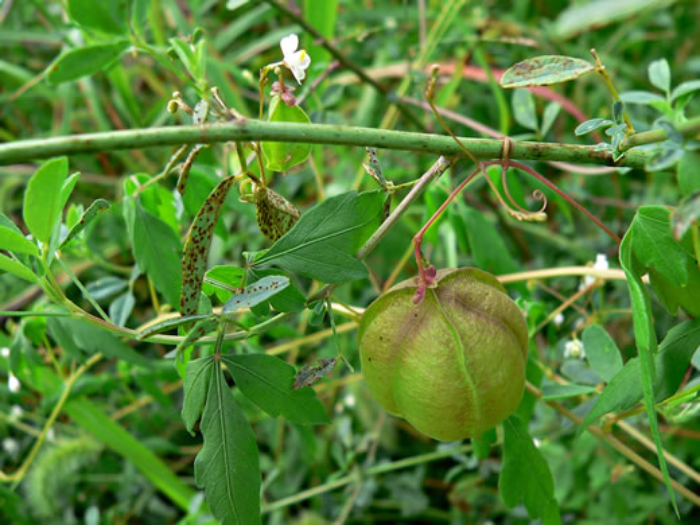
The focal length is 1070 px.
The balloon vine fruit at <446, 353> is approximately three centimetres in width.
The real-world distance between the balloon vine fruit at <446, 353> and the reddish stem at <419, 240> is approximately two centimetres.
At its longest, the reddish stem at <419, 240> measures roughly three centimetres.
